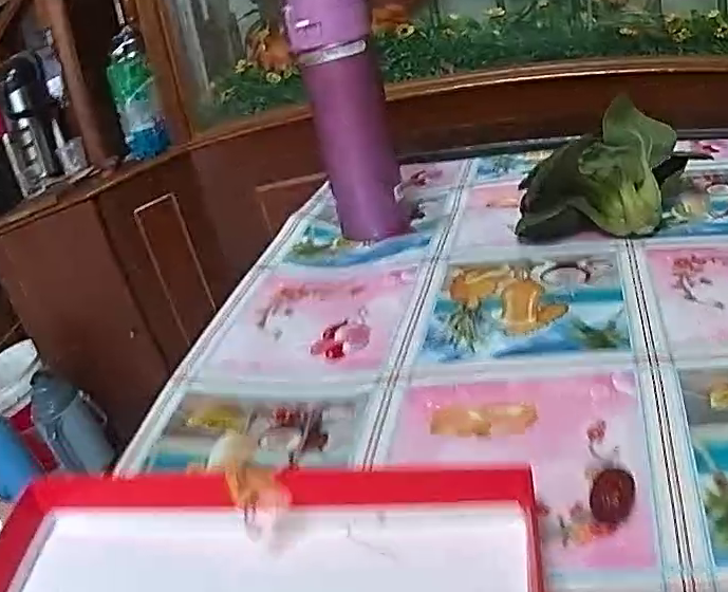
From the camera's viewpoint, is point (x=426, y=362) closer in than point (x=182, y=40)? -> yes
How far from the camera would you say point (x=188, y=258) is? Tell me briefly. -> 1478 mm from the camera.
Is point (x=430, y=382) in front of point (x=479, y=583), as seen from the camera? -> no
Depth of point (x=157, y=335) from the viewer? Tell me briefly. -> Depth: 1554 mm.
